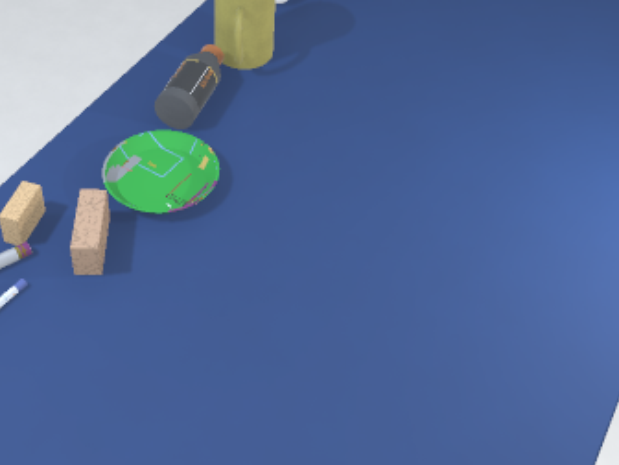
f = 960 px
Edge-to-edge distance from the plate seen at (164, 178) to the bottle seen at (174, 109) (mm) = 21
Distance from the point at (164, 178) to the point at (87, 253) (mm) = 156
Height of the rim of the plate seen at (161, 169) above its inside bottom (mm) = 14
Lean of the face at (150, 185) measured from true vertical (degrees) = 90
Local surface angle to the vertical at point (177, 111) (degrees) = 1
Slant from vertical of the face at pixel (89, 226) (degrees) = 90
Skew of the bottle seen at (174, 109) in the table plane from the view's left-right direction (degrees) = 71
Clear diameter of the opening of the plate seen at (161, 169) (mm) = 124
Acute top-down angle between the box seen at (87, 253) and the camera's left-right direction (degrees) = 87
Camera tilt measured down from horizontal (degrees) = 48
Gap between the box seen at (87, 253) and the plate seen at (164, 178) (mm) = 11
